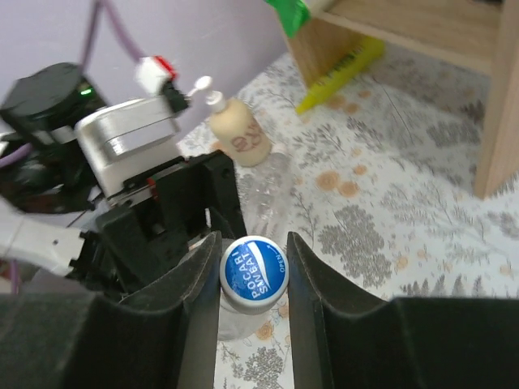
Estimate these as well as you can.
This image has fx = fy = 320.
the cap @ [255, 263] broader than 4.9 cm no
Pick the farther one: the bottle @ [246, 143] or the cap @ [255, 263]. bottle
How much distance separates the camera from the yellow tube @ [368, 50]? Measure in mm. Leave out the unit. 606
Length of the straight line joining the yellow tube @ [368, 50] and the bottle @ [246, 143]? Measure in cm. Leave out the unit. 29.9
